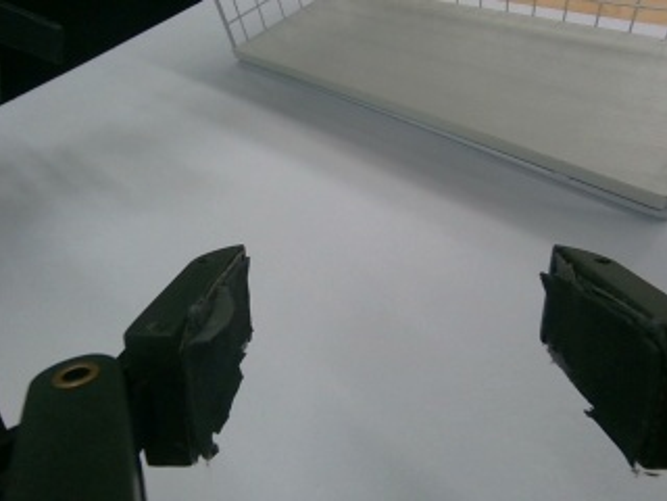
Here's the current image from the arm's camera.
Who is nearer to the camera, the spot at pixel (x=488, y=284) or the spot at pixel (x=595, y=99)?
The spot at pixel (x=488, y=284).
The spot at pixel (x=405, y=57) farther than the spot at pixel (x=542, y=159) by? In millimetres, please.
107 millimetres more distance.
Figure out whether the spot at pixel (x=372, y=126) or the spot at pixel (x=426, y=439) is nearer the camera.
Closer: the spot at pixel (x=426, y=439)
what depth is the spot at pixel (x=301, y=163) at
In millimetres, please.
Its depth is about 329 millimetres.
